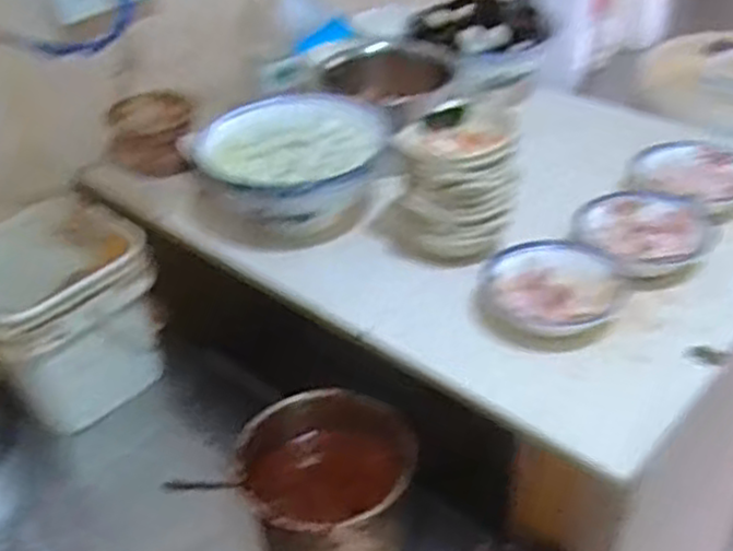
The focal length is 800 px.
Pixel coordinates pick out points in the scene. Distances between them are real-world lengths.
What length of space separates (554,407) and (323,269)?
30.2cm

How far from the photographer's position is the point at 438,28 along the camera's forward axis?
1095mm

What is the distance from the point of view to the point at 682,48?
1.716 metres

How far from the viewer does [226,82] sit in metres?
1.169

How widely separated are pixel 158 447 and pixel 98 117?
1.441 feet

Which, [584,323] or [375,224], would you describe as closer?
[584,323]

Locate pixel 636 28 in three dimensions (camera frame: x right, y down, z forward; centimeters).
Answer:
(60.7, -55.3, 185.7)

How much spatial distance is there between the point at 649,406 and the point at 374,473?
0.282 m

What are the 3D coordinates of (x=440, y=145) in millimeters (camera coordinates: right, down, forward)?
(75, -131, 823)

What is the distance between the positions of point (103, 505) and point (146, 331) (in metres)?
0.217

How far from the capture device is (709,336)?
0.721 metres

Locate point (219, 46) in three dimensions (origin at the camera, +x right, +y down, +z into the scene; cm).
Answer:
(-20.8, -32.1, 113.9)

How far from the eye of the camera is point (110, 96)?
1.056 m

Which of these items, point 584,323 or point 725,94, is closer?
point 584,323

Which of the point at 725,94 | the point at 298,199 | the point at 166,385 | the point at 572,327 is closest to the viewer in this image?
the point at 572,327

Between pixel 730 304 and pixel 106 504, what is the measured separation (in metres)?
0.695

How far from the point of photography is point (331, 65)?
1027 mm

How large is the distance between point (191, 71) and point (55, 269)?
0.334m

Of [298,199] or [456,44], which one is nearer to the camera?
[298,199]

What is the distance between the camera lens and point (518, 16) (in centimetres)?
112.6

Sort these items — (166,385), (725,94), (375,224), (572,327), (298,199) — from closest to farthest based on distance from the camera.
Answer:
(572,327) < (298,199) < (375,224) < (166,385) < (725,94)

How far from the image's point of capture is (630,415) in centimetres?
65.9

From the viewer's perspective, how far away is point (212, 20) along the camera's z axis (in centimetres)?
111.4
